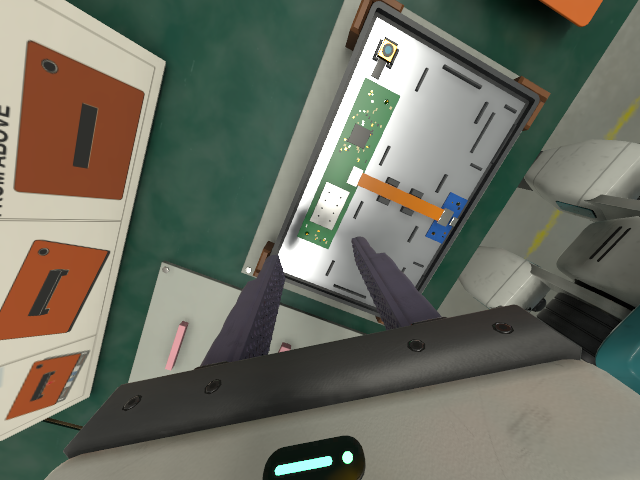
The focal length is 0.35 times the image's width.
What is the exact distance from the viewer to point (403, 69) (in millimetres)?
200

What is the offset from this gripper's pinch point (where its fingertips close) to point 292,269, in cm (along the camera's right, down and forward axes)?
(-2.6, 1.4, 4.1)

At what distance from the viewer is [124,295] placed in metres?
0.29

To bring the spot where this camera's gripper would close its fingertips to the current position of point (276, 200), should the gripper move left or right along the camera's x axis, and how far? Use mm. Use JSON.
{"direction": "left", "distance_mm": 44}

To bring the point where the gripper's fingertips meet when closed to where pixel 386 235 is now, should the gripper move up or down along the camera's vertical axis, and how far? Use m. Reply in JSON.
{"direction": "up", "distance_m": 0.021}

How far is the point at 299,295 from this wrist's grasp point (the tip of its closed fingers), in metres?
0.10

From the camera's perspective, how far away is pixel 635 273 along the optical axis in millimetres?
324

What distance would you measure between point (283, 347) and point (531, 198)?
52.86 inches

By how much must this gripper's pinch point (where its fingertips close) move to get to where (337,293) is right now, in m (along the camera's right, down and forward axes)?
(0.021, 0.041, 0.050)

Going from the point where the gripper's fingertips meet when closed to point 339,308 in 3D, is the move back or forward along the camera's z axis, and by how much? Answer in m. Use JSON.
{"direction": "forward", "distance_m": 0.087}

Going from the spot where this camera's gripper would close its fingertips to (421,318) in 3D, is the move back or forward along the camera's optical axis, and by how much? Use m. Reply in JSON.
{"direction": "back", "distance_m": 0.116}

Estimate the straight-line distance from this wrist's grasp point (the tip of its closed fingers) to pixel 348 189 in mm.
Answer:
72

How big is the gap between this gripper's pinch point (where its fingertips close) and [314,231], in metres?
0.04

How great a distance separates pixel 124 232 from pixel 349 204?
0.790ft

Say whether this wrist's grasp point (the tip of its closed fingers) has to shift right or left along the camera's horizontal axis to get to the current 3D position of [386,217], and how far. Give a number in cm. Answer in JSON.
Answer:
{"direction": "right", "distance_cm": 6.7}

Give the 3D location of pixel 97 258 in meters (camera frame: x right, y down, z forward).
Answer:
(-0.230, 0.019, 0.248)

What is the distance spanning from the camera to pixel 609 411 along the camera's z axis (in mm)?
43

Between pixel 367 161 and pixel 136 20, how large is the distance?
23.8 centimetres

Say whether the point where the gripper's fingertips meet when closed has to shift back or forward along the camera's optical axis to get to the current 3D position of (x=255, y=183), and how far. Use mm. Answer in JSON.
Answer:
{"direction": "forward", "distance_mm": 47}

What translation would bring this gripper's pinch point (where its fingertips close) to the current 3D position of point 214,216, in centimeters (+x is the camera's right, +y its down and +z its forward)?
(-11.4, -4.2, 5.5)
